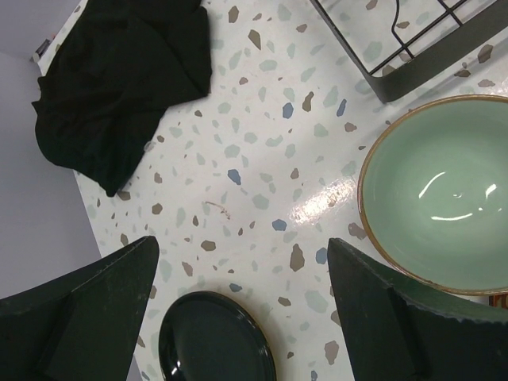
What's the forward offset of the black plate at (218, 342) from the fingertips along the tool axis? Roughly 19 mm.
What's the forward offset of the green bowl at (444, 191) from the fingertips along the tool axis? Roughly 67 mm.
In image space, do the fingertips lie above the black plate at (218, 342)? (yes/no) Yes.
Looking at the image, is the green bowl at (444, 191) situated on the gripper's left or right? I'm going with right.
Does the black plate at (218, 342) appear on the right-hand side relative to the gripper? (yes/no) No
